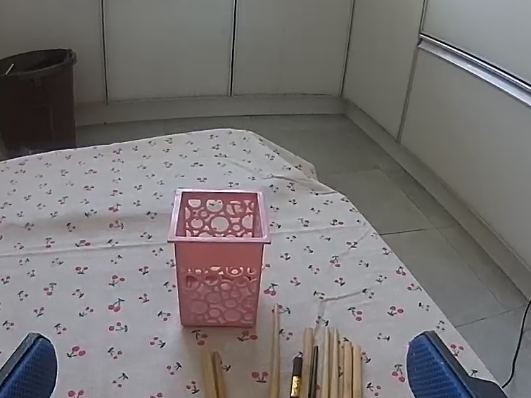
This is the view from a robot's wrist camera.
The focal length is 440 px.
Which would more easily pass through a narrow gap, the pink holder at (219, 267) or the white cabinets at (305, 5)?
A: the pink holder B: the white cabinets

A

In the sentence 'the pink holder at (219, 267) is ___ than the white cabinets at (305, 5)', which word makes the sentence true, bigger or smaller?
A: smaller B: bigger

A

